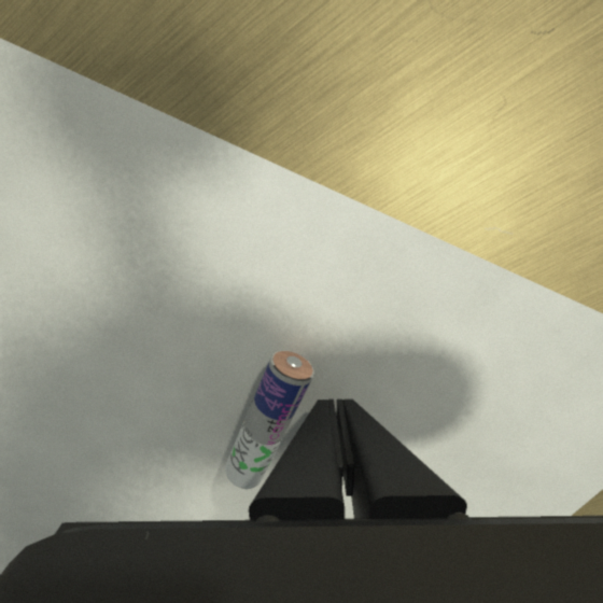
The camera's distance to pixel (53,470) is greater than its distance to the battery @ (268,418) by 32 millimeters.
As for pixel (154,380) and pixel (266,210), the farther away is pixel (154,380).
In camera coordinates, pixel (168,239) has a depth of 91 millimeters.
The picture puts pixel (140,476) at a depth of 130 millimeters.
Seen from the camera, pixel (526,463) lies at a depth of 122 millimeters.
Pixel (197,414) is at a depth of 116 millimeters.
